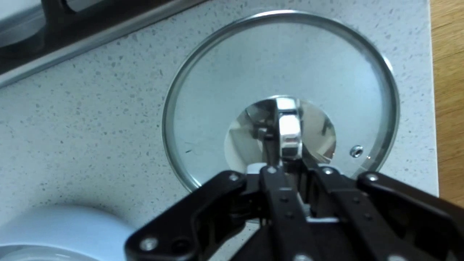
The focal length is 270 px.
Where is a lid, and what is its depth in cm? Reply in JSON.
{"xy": [284, 53], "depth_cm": 21.3}
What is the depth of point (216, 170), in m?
0.259
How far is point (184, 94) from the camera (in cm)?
22.5
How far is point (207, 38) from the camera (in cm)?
20.6
